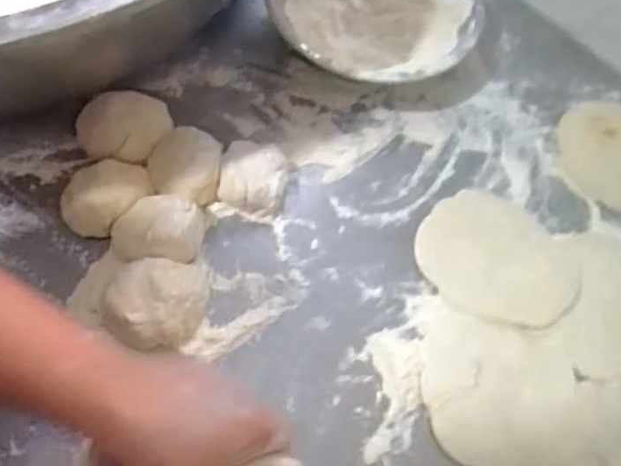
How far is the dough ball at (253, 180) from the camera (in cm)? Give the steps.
Edges: (253, 142), (253, 219)
Physical span ≈ 5.6 cm
Span in the image = 219 − 142 = 77 px
Focal length ≈ 640 px
Distance from the camera = focal length × physical span / span in the image = 640 × 5.6 / 77 = 46.5 cm
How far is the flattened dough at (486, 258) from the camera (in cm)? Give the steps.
Edges: (430, 211), (563, 314)
Physical span ≈ 12.2 cm
Span in the image = √((563 − 430)² + (314 − 211)²) = 168 px
Distance from the camera = focal length × physical span / span in the image = 640 × 12.2 / 168 = 46.5 cm
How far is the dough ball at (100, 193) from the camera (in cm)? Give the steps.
Edges: (73, 232), (141, 165)
Physical span ≈ 6.7 cm
Span in the image = √((141 − 73)² + (232 − 165)²) = 95 px
Distance from the camera = focal length × physical span / span in the image = 640 × 6.7 / 95 = 45.1 cm
